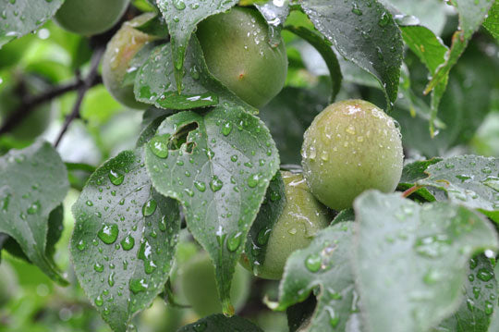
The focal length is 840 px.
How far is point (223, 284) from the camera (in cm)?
28.3
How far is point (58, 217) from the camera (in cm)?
40.2
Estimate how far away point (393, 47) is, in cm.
32.1
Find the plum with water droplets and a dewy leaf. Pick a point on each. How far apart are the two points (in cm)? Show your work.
Plum with water droplets: pixel (351, 153), depth ≈ 30.5 cm
Dewy leaf: pixel (214, 178), depth ≈ 29.5 cm
Offset in the image plane ≈ 5.0 cm
Depth offset = 30.5 − 29.5 = 1.0 cm
Distance = √(offset in the image plane² + depth offset²) = √(5.0² + 1.0²) = 5.1 cm
